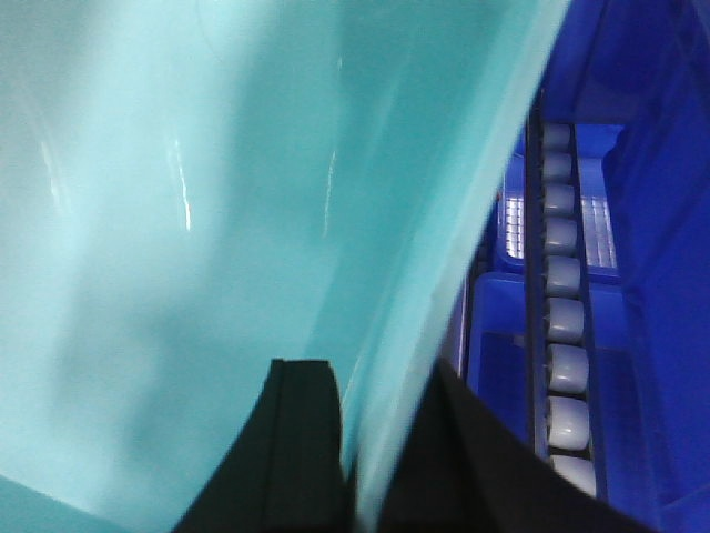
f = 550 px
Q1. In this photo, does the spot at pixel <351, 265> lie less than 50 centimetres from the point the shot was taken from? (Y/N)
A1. Y

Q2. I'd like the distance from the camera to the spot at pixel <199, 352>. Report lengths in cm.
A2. 19.4 centimetres

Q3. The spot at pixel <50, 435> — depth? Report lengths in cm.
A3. 20.0 centimetres

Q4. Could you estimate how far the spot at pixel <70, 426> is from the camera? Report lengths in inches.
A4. 7.8 inches

